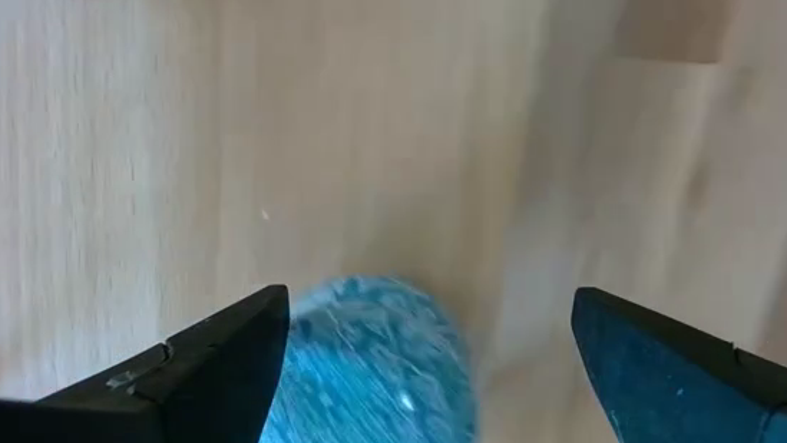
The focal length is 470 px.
If I want the jaws centered on the short round blue patterned holder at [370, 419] vertically in the wrist view, how far up or down do I go?
[A] up: 2.5 cm
[B] down: 2.5 cm
Answer:
B
How far is the short round blue patterned holder from where the picture was taken?
[A] 16.6 cm
[B] 11.3 cm
Answer:
B
Right or left: which way to slide the gripper toward the short round blue patterned holder?
[A] right
[B] left
Answer:
B
